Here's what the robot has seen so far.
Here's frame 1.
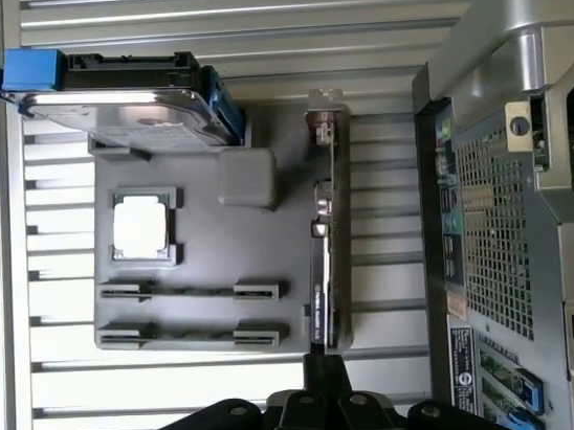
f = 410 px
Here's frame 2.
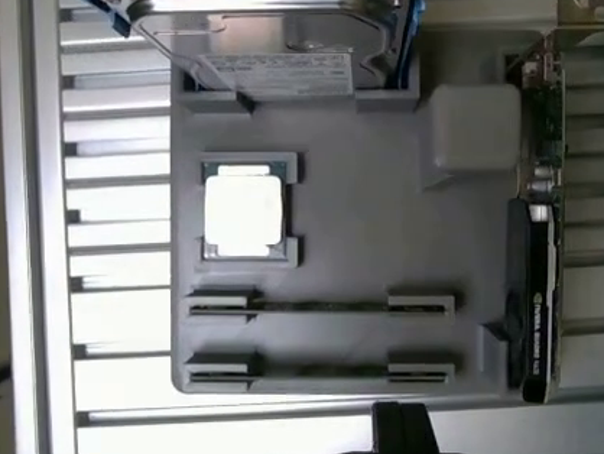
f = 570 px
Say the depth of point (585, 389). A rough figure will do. Point (585, 389) lies at roughly 320 mm from the camera.
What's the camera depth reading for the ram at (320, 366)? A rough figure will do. From the look of it, the ram at (320, 366) is 327 mm from the camera.
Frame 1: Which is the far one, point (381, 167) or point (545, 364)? Of point (381, 167) and point (545, 364), the camera is farther from point (381, 167).
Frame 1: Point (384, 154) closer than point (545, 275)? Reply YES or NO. NO
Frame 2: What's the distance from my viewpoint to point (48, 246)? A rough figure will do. Seen from the camera, point (48, 246) lies at a depth of 353 mm.
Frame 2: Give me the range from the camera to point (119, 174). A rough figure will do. In camera coordinates, point (119, 174) has a depth of 347 mm.
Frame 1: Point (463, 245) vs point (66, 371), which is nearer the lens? Between point (463, 245) and point (66, 371), the one closer to the camera is point (463, 245).
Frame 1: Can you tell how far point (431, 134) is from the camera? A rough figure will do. From the lens, point (431, 134) is about 331 mm away.
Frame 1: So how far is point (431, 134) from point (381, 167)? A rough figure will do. In the real scene, point (431, 134) and point (381, 167) are separated by 48 mm, point to point.
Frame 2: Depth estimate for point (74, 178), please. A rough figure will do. Point (74, 178) appears at a camera distance of 351 mm.
